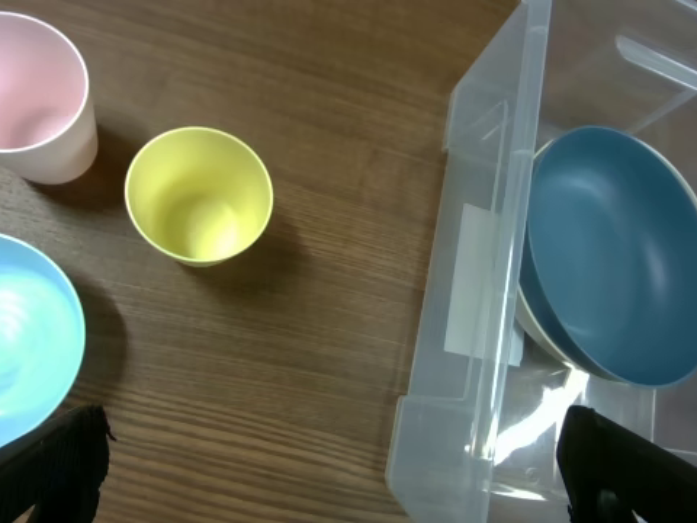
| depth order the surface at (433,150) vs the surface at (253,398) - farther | the surface at (433,150) |
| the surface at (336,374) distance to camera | 13.4 in |
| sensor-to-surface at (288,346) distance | 13.1 in |
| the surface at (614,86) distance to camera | 13.3 in |
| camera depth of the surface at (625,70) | 12.6 in |
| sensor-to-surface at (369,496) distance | 13.1 in |
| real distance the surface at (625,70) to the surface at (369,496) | 13.5 in |
